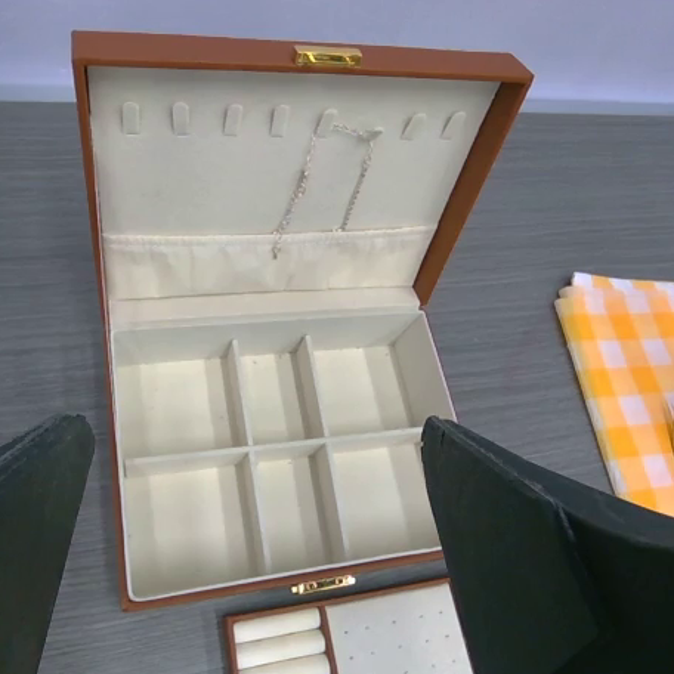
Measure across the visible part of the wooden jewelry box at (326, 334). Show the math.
Physical size ≈ 28.2 cm
Endpoints: (300, 46), (348, 575)
Apparent size = √((348 - 300)² + (575 - 46)²) = 531 px
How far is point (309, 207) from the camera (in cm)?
35.8
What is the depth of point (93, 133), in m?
0.292
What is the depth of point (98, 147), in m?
0.299
